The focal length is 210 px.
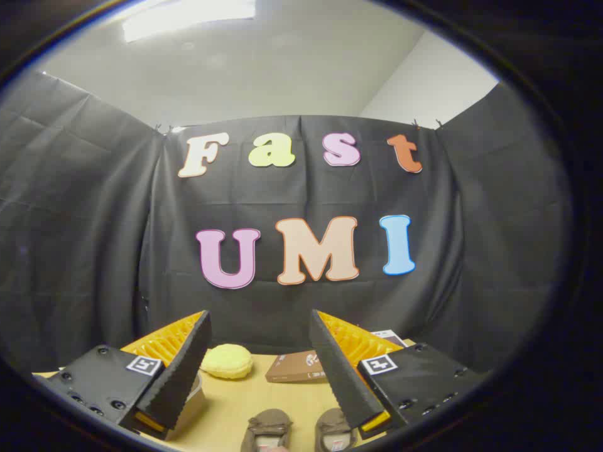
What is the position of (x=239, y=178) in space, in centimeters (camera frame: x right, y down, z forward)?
(-30.6, -27.7, 97.5)

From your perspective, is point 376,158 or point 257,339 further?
point 376,158

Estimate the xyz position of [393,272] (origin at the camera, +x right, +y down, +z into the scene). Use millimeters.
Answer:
(418, 226, 836)

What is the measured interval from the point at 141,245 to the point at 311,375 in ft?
3.261

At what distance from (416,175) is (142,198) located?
146.5cm

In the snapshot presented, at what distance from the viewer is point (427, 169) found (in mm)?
948

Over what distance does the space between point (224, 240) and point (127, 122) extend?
3.501 ft

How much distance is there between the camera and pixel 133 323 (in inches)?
24.29

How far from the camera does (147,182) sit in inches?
35.31

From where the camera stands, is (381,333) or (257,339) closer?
(381,333)

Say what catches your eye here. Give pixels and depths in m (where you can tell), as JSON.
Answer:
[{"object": "wooden table", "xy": [249, 402]}, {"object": "brown storage box", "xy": [293, 368], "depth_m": 0.473}]

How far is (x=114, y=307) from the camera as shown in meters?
0.554

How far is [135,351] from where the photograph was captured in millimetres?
59

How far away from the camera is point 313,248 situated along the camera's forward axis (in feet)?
2.883

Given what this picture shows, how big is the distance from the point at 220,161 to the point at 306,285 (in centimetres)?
85.2

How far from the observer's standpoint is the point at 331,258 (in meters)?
0.867

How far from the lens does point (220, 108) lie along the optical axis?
70.29 inches

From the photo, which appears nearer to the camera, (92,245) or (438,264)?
(92,245)
